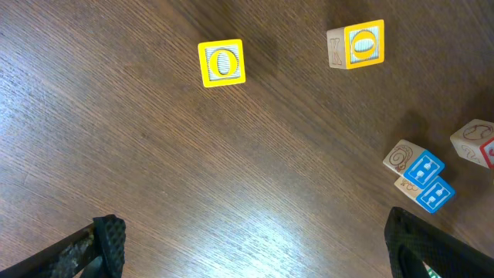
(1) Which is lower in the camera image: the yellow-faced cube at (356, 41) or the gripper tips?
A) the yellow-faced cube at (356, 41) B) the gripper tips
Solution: B) the gripper tips
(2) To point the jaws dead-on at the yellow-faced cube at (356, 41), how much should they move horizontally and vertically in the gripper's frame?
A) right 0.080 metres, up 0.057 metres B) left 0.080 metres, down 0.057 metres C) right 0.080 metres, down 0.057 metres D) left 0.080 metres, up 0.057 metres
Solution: A) right 0.080 metres, up 0.057 metres
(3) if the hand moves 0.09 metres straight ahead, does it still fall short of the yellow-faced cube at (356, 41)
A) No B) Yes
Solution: B) Yes
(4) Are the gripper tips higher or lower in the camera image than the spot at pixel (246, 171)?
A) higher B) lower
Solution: B) lower
